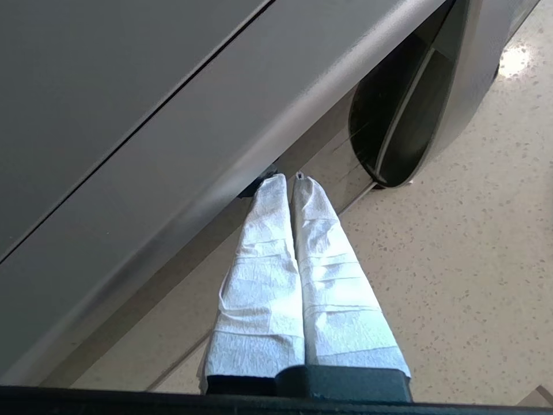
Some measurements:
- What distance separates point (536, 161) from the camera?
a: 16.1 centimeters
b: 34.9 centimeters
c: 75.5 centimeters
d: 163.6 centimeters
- b
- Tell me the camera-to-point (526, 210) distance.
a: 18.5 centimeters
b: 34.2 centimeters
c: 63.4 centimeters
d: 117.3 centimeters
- b
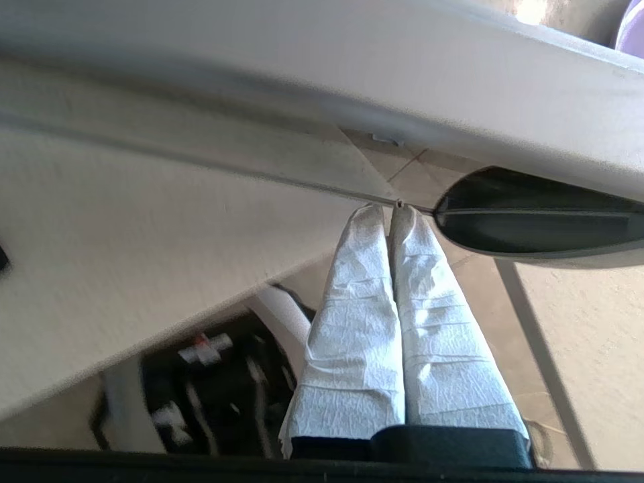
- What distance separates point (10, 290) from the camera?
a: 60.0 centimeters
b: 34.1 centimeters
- b
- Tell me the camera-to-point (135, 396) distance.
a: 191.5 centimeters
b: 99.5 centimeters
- b
